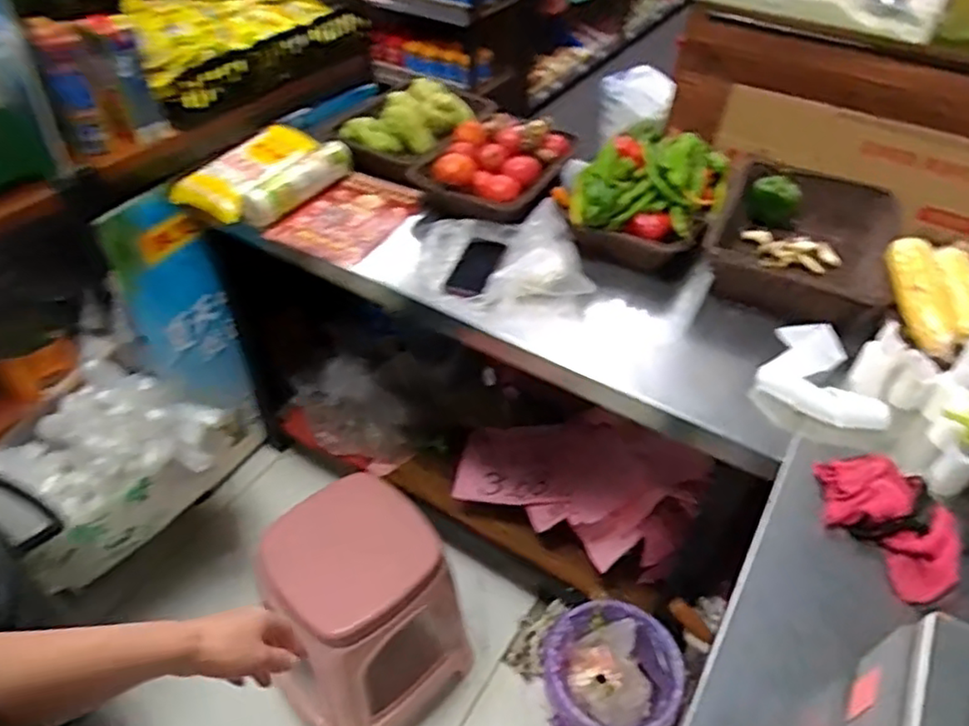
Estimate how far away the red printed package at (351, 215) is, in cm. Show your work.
Edge pixels: (263, 237), (420, 193)
Real size ~ 31.7 cm
Size in pixels = sqrt((420 - 263)**2 + (237 - 193)**2) = 163 px
Focal length ~ 670 px
Depth = focal length * real size / size in pixels = 670 * 31.7 / 163 = 130.3 cm
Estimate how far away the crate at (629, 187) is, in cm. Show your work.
Edge pixels: (585, 250), (708, 142)
Real size ~ 29.9 cm
Size in pixels = sqrt((708 - 585)**2 + (250 - 142)**2) = 164 px
Depth = focal length * real size / size in pixels = 670 * 29.9 / 164 = 122.2 cm
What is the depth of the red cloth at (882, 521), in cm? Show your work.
Edge pixels: (815, 464), (947, 593)
Real size ~ 22.4 cm
Size in pixels = sqrt((947 - 815)**2 + (593 - 464)**2) = 185 px
Depth = focal length * real size / size in pixels = 670 * 22.4 / 185 = 81.1 cm
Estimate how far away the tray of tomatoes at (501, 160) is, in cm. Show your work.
Edge pixels: (410, 168), (561, 167)
Real size ~ 30.2 cm
Size in pixels = sqrt((561 - 410)**2 + (168 - 167)**2) = 151 px
Depth = focal length * real size / size in pixels = 670 * 30.2 / 151 = 134.0 cm
